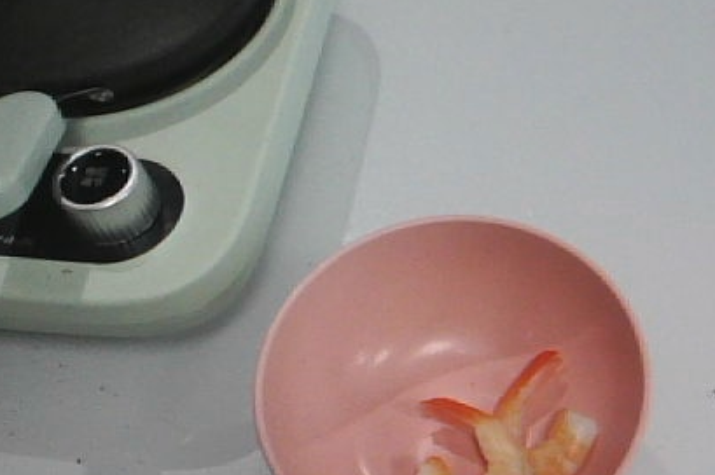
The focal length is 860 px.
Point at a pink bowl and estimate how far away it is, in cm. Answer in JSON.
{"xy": [432, 308], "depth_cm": 34.4}
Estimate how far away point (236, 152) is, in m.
0.346
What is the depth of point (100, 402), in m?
0.362
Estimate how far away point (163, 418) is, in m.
0.357
